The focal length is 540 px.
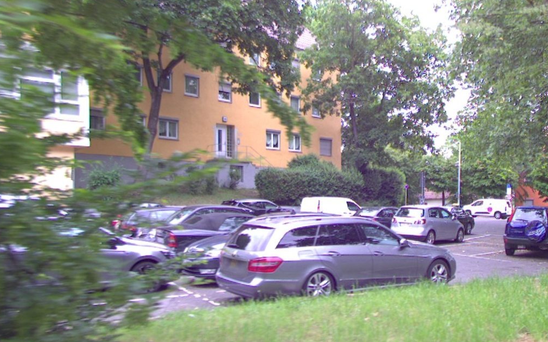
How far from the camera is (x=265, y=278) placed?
8.26 metres

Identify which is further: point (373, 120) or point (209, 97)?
point (373, 120)

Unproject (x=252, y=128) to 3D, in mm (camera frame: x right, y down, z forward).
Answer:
(-1414, -2736, 37486)

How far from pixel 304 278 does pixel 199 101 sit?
27546 millimetres

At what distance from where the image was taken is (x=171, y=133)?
3383 centimetres

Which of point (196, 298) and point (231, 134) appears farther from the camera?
point (231, 134)

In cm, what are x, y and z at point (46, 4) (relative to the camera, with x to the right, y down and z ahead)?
(-59, -42, 153)

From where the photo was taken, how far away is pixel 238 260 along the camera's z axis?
29.1 ft

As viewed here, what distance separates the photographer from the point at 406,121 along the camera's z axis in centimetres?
3729

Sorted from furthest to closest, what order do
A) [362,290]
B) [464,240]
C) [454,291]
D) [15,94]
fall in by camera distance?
[464,240]
[362,290]
[454,291]
[15,94]

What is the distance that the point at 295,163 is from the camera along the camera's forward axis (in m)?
34.8

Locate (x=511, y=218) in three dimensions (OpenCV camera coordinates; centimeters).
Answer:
(778, 149, 1688)

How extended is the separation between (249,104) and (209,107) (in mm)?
3224

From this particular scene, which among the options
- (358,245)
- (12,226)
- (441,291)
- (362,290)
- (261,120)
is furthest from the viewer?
(261,120)

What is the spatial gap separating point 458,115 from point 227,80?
38035mm

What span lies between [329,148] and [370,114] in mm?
5172

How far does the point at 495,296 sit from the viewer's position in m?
6.96

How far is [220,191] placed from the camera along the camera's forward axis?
32599 millimetres

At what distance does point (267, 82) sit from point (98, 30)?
10.7 ft

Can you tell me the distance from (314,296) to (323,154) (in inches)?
1336

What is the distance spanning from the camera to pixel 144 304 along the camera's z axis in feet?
29.1

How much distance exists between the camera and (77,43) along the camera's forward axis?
71.1 inches

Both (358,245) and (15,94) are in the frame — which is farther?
(358,245)
